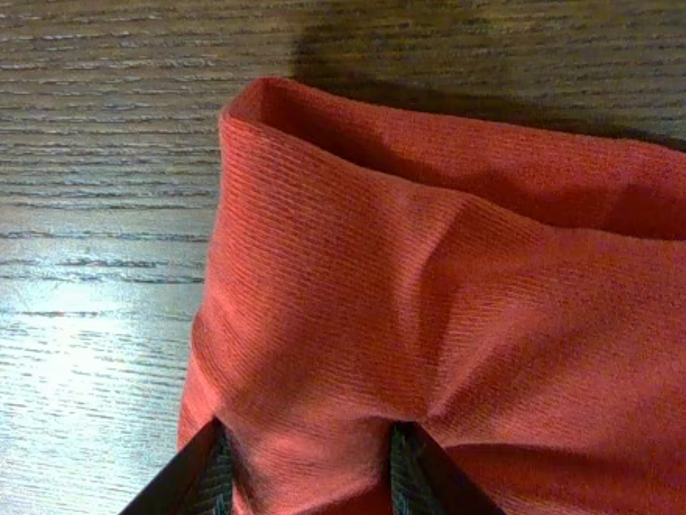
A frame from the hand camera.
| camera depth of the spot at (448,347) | 9.3cm |
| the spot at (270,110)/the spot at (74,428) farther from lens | The spot at (74,428) |
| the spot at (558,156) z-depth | 8.7cm |
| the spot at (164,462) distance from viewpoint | 13.9cm |
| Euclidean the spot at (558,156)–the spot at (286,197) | 4.6cm |
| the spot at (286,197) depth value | 8.0cm |
